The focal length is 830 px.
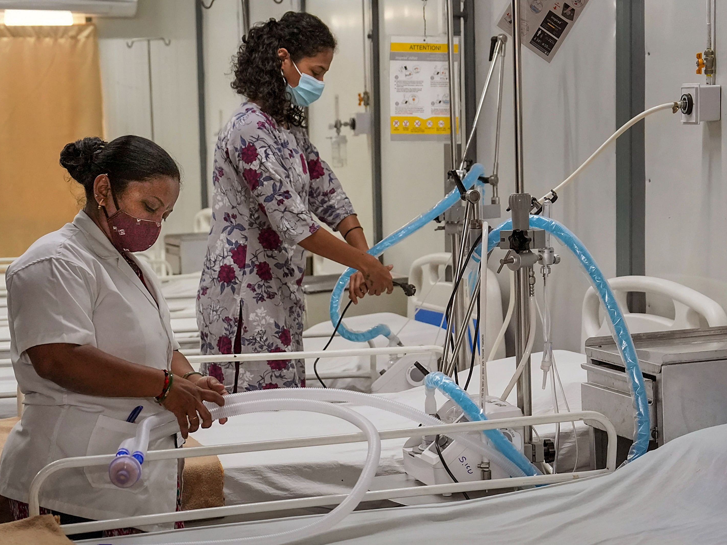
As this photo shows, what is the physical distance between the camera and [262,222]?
2.45m

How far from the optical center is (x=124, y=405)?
60.5 inches

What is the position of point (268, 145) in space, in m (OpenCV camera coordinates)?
(-0.27, -0.36, 2.33)

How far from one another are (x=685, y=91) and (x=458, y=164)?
1.14 metres

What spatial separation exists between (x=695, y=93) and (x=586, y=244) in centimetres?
77

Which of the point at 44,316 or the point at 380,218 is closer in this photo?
the point at 44,316

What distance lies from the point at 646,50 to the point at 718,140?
457 mm

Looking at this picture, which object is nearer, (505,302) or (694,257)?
(694,257)

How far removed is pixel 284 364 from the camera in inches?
99.3

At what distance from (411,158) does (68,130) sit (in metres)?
1.89

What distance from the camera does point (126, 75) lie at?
4.65m

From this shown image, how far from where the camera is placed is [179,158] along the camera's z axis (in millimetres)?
4876

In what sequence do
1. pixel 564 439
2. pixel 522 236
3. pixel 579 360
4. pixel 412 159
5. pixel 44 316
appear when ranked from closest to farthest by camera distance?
pixel 44 316 → pixel 522 236 → pixel 564 439 → pixel 579 360 → pixel 412 159

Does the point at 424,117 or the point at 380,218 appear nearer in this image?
the point at 424,117

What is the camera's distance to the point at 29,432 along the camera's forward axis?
1.50 metres

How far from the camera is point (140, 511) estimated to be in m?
1.55

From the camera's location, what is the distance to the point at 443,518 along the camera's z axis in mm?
1631

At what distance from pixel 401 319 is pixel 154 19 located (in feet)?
7.30

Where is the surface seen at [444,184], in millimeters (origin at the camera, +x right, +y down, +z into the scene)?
(409, -447, 4184)

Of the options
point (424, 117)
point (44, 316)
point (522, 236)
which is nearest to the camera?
point (44, 316)

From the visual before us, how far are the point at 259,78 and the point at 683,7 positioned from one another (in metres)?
1.26

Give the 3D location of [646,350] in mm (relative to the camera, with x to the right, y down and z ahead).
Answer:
(660, 183, 1935)

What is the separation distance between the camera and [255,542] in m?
1.45
